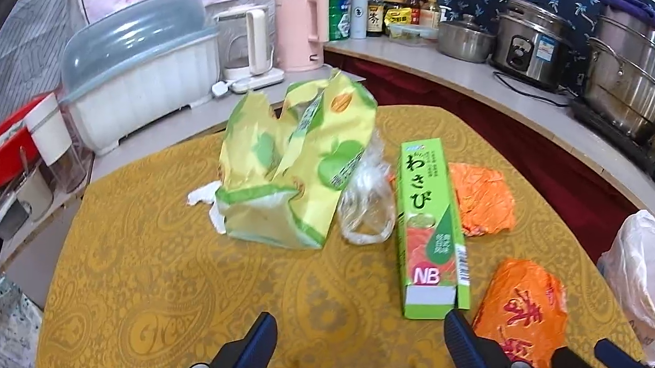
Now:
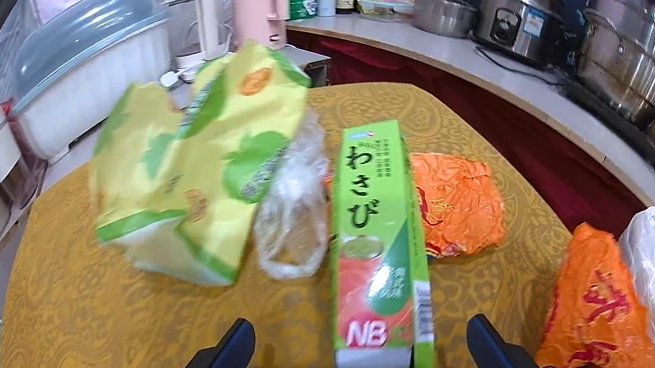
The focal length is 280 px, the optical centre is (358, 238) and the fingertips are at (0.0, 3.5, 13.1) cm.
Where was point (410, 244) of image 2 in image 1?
[452, 220]
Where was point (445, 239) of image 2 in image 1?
[473, 222]
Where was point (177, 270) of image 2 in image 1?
[274, 237]
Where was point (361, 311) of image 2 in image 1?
[423, 261]
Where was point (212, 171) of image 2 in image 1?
[310, 164]
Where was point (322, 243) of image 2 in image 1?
[392, 219]
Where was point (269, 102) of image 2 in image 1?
[351, 119]
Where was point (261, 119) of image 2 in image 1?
[346, 131]
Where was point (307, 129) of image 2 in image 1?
[373, 141]
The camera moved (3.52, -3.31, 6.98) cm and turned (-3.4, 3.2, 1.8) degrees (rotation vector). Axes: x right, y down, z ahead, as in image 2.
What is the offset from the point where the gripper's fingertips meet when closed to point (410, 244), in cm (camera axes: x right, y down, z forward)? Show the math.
Match in image 1: (452, 220)
Lens distortion: small
Without the rotation = (452, 220) rotated by (3.4, -3.2, -1.8) degrees = (435, 201)
Disparity in y = 201 − 244 = -43 px
Pixels from centre = 201 − 238 = -37 px
Depth = (focal length × move down − pixels from centre × move ahead) ÷ disparity = (280 × (-3.31) − (-37) × 6.98) ÷ (-43) = (-926.8 − (-258.26)) ÷ (-43) = -668.54 ÷ (-43) = 15.5 cm
Right of the camera = (x − centre x) × depth ÷ focal length = (410 − 358) × 15.5 ÷ 280 = 2.9 cm
Down from the camera = (y − centre y) × depth ÷ focal length = (244 − 238) × 15.5 ÷ 280 = 0.3 cm
Offset = (right, down, depth) − fingertips = (2.9, 0.3, 15.5) − (0.0, 3.5, 13.1) = (2.9, -3.2, 2.4) cm
Would the fingertips close on that exact spot? no
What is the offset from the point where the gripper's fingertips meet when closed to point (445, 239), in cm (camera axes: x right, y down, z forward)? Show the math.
Match in image 1: (473, 222)
Lens distortion: small
Without the rotation = (473, 222) rotated by (3.4, -3.2, -1.8) degrees = (455, 202)
Disparity in y = 202 − 239 = -37 px
Pixels from centre = 202 − 238 = -36 px
Depth = (focal length × move down − pixels from centre × move ahead) ÷ disparity = (280 × (-3.31) − (-36) × 6.98) ÷ (-37) = (-926.8 − (-251.28)) ÷ (-37) = -675.52 ÷ (-37) = 18.3 cm
Right of the camera ≈ 5.9 cm
Down from the camera ≈ 0.0 cm
Offset = (right, down, depth) − fingertips = (5.9, 0.0, 18.3) − (0.0, 3.5, 13.1) = (5.9, -3.5, 5.2) cm
Would the fingertips close on that exact spot? no
